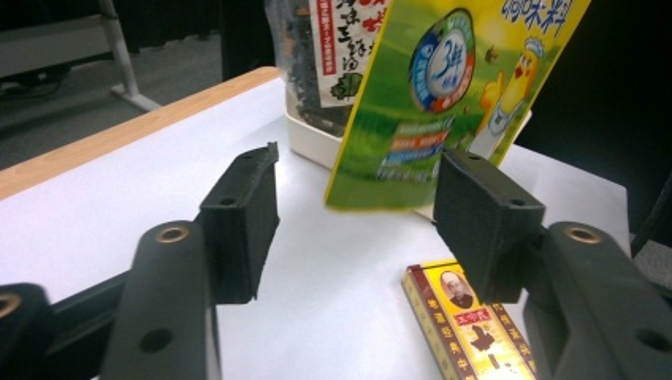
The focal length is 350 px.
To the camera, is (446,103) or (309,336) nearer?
(446,103)

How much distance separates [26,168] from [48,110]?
1.609m

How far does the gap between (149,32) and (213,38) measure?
462 mm

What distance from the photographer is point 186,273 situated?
0.206ft

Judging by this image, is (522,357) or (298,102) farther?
(298,102)

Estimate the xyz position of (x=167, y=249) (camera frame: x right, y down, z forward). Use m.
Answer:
(-0.034, 0.012, 0.069)

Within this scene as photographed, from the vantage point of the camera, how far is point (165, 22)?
214.1 centimetres

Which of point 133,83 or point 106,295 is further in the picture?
point 133,83

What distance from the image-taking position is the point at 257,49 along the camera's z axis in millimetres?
1474

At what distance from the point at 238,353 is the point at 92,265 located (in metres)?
0.140

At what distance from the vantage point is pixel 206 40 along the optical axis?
242.1cm

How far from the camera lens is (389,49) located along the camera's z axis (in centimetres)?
13.6

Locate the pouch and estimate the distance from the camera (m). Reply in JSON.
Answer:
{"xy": [452, 102], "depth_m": 0.171}

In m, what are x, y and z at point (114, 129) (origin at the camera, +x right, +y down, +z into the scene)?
(-0.283, -0.079, 0.438)

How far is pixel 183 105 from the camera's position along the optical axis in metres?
0.485

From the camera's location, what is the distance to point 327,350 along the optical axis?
238 mm

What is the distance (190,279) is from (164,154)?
1.190 feet

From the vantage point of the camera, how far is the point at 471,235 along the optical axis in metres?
0.091
